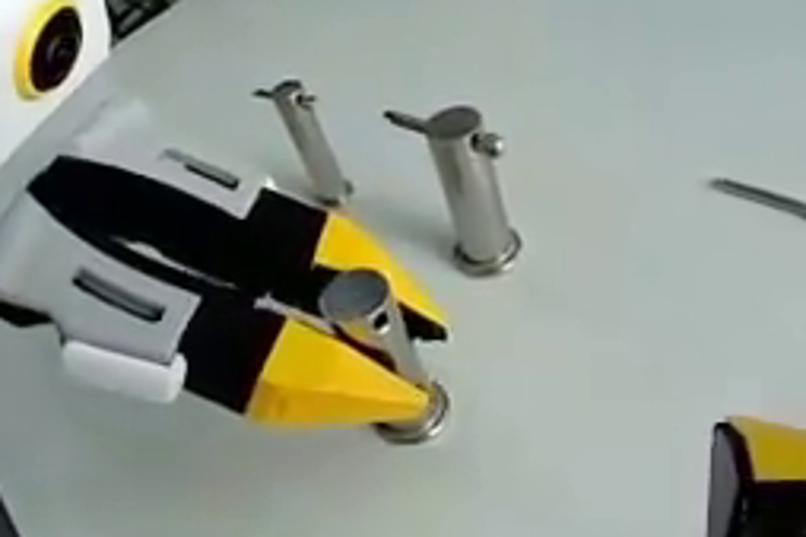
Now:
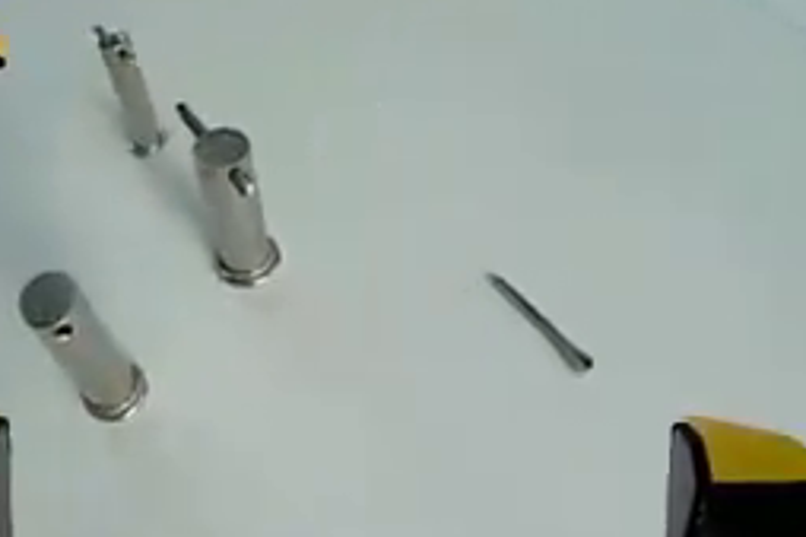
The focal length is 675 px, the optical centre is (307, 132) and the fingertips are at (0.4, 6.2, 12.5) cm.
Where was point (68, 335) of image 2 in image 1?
[385, 326]
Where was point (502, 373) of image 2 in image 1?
[760, 250]
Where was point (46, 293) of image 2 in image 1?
[354, 286]
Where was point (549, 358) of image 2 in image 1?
[794, 223]
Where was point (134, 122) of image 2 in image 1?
[319, 179]
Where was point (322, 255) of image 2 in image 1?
[554, 223]
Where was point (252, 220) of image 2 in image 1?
[494, 191]
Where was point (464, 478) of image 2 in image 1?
[780, 346]
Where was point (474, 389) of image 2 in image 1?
[748, 272]
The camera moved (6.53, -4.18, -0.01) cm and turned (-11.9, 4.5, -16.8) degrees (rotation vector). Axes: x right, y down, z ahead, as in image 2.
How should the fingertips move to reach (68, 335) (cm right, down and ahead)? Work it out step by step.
Same point in image 1: (385, 326)
Lens distortion: too large to triangulate
Depth ≈ 17.9 cm
Right of the camera ≈ -6.9 cm
Down from the camera ≈ 5.8 cm
Offset = (right, down, depth) − fingertips = (-6.9, 5.8, 17.9) − (0.4, 6.2, 12.5) = (-7.3, -0.4, 5.4) cm
Would closing now pinch that exact spot? no
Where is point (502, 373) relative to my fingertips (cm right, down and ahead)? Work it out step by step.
Same point in image 1: (760, 250)
Lens distortion: too large to triangulate
Depth ≈ 21.9 cm
Right of the camera ≈ 6.8 cm
Down from the camera ≈ 8.4 cm
Offset = (right, down, depth) − fingertips = (6.8, 8.4, 21.9) − (0.4, 6.2, 12.5) = (6.4, 2.2, 9.4) cm
Would closing now pinch that exact spot? no
